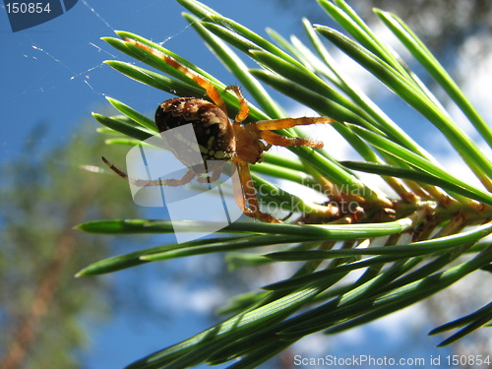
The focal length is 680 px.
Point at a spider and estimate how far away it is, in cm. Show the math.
Location: (222, 135)
Edge pixels: (126, 40), (279, 221)
Apparent span = sqrt((279 - 126)^2 + (221 - 40)^2) = 237 px
True span: about 2.5 cm
Distance = focal length * true span / apparent span = 680 * 2.5 / 237 = 7.2 cm
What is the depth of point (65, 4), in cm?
7.4
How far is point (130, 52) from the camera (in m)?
0.06
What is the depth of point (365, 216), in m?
0.07
